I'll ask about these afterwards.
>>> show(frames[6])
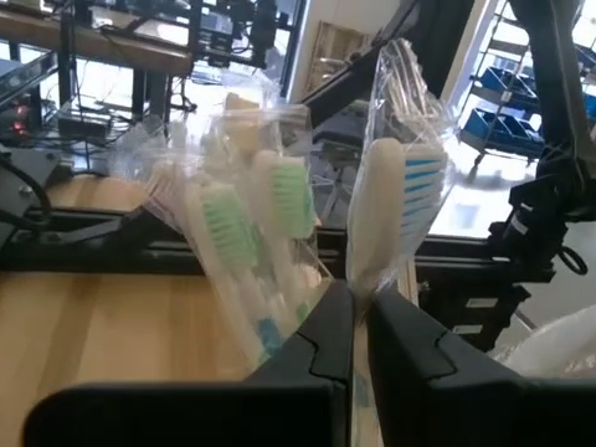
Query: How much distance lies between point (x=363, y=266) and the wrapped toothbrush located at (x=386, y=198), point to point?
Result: 2 cm
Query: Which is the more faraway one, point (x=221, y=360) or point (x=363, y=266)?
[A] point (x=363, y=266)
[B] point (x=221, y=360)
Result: [B]
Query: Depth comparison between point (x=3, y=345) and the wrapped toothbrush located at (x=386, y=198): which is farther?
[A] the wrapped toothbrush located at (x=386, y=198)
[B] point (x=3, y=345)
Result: [B]
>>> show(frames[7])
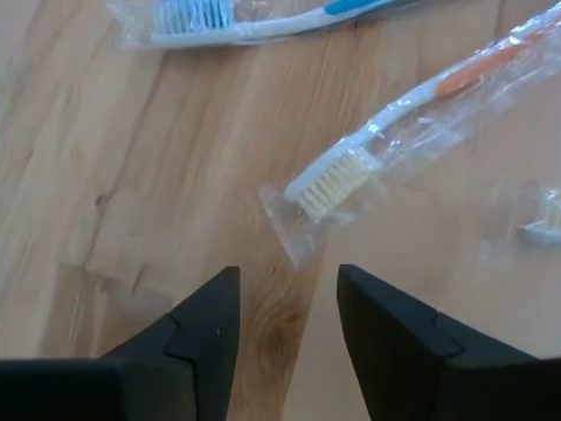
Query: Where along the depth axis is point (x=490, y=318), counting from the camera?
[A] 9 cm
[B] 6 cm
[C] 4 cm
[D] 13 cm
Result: [D]
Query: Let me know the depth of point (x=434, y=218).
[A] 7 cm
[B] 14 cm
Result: [B]
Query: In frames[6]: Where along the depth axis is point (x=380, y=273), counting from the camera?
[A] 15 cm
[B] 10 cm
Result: [B]
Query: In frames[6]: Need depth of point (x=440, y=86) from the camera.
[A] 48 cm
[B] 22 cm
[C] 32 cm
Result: [C]
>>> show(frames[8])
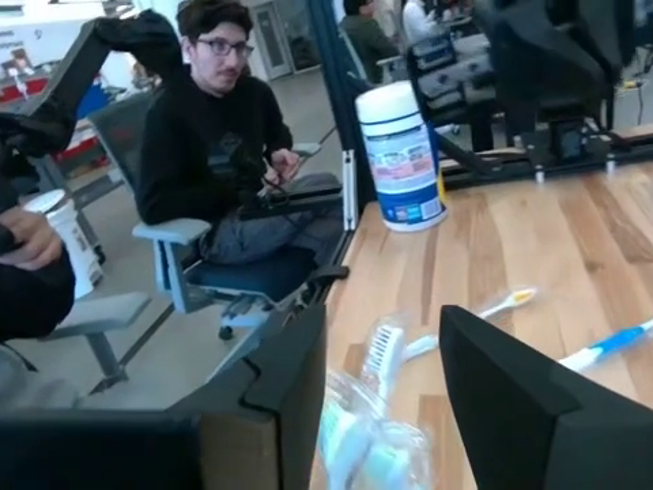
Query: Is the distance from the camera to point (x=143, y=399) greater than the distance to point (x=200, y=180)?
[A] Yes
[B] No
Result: [B]
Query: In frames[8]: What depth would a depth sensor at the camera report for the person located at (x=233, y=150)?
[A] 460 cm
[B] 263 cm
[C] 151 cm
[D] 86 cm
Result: [D]
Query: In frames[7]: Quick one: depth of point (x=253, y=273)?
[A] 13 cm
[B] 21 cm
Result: [A]
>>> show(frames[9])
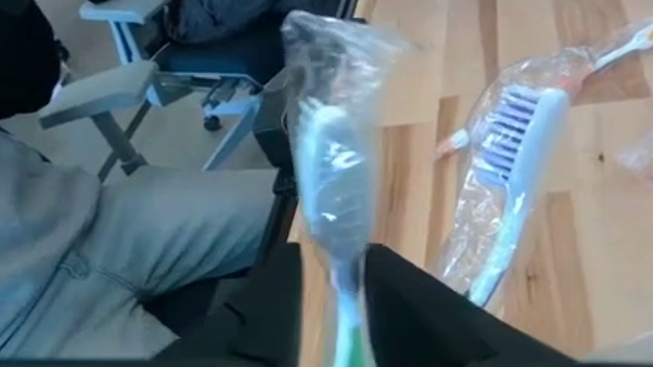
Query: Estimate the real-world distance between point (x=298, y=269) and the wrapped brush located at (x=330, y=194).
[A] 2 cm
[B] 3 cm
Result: [A]
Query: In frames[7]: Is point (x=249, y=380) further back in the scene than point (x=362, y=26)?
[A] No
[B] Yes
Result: [A]
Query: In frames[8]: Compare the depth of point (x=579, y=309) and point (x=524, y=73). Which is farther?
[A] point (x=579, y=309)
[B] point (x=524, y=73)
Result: [A]
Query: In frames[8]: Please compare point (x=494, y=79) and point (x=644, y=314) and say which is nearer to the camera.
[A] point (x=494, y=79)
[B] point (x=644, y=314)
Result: [A]
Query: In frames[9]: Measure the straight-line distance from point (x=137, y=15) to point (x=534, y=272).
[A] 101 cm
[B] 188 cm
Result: [A]
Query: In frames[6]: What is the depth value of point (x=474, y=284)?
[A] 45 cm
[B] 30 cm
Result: [A]
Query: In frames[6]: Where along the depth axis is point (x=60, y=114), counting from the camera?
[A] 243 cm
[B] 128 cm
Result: [A]
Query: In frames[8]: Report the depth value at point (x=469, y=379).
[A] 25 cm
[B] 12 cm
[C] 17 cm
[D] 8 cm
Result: [D]
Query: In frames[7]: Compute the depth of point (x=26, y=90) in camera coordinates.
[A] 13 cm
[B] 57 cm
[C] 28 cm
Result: [A]
